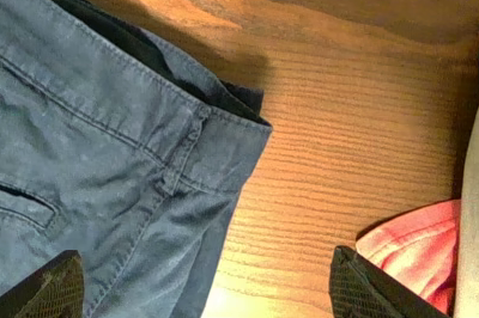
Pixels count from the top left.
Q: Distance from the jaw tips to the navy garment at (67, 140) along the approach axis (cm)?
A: ~14.0 cm
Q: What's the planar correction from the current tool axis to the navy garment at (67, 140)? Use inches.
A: 3.3 in to the left, then 1.1 in down
